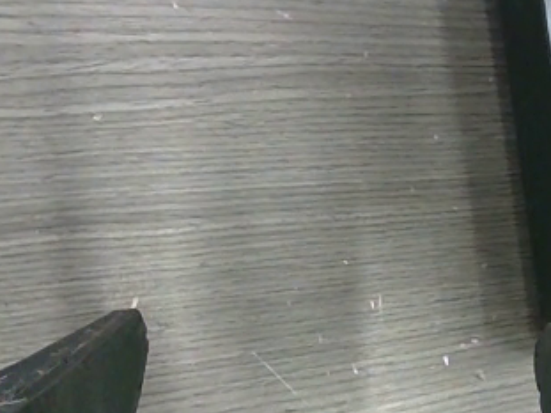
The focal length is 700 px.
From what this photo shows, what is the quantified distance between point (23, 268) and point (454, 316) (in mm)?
139

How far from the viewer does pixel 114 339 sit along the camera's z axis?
0.132m

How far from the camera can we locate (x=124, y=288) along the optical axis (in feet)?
0.674

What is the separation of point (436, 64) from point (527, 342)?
0.106m

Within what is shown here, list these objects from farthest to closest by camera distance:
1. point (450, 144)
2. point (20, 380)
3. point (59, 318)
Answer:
point (450, 144), point (59, 318), point (20, 380)

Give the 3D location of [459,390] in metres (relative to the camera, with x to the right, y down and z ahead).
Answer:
(0.065, 0.065, 0.234)

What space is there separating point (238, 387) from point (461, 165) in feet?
0.358

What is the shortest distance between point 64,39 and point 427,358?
0.152m

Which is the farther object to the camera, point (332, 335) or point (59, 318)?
point (332, 335)

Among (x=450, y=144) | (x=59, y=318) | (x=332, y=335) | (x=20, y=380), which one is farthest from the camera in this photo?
(x=450, y=144)

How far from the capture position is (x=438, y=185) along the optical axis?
0.239 m

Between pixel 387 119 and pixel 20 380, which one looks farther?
pixel 387 119

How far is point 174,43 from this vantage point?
21.8 cm

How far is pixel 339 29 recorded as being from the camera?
0.769 ft

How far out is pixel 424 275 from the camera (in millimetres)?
234

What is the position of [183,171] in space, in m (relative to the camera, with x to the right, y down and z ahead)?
(-0.027, -0.010, 0.214)

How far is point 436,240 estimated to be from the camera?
23.7cm

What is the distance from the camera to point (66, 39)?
0.208m

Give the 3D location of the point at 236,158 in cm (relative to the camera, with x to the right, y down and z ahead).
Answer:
(-1.2, -1.5, 21.9)

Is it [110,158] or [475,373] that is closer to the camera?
[110,158]

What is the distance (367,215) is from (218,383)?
73 millimetres

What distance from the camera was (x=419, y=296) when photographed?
23.3cm

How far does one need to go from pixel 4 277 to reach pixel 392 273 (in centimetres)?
11.8
